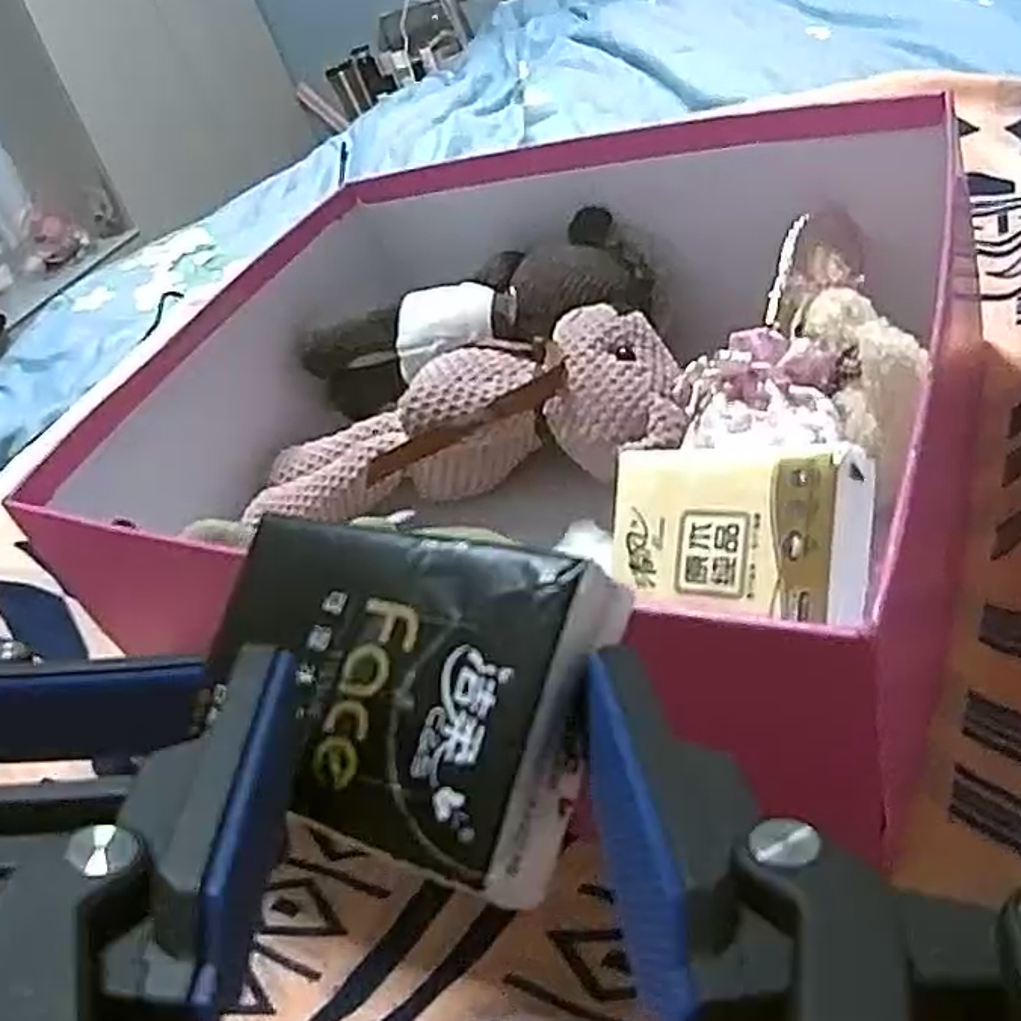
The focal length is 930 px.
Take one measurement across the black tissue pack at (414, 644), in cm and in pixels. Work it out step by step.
True size: about 4.6 cm
Edge pixels: (356, 842), (448, 532)
Size in pixels = sqrt((448 - 356)^2 + (842 - 532)^2) = 323 px
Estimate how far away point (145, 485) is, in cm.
36.7
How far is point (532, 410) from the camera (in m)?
0.338
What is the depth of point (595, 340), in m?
0.327
